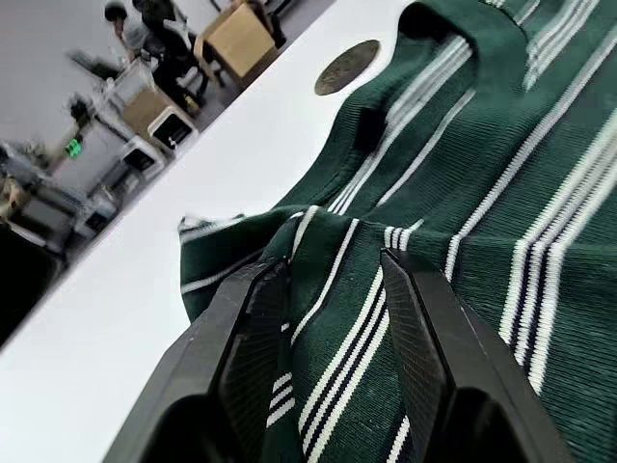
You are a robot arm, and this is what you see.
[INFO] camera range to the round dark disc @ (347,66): 266 mm
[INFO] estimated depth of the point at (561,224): 92 mm
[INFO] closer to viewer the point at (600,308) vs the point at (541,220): the point at (600,308)
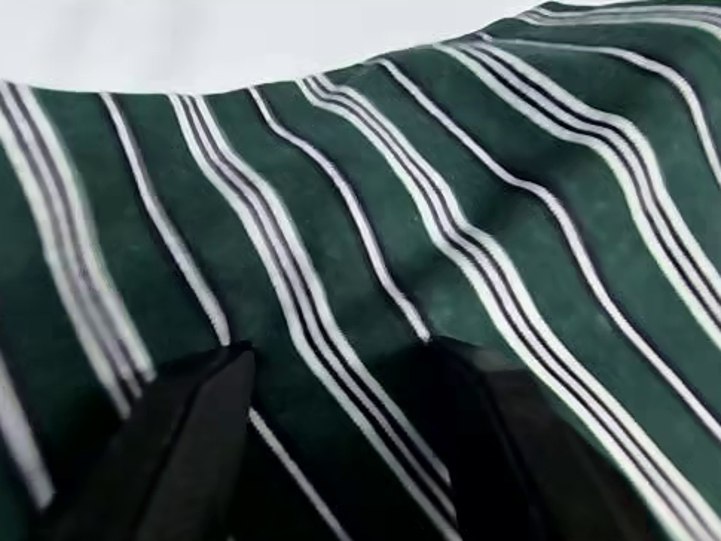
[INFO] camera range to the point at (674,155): 115 mm
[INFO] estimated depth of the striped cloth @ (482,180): 136 mm
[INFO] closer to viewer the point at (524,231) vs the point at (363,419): the point at (363,419)
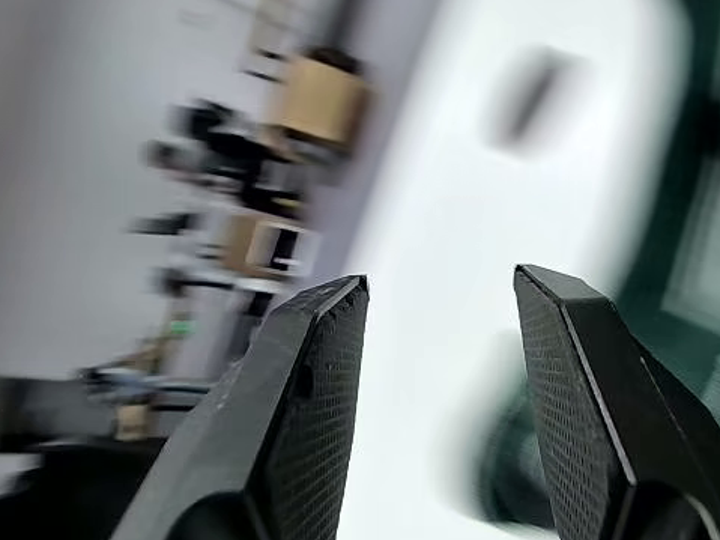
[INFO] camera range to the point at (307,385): 67 mm
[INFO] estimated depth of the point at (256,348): 70 mm
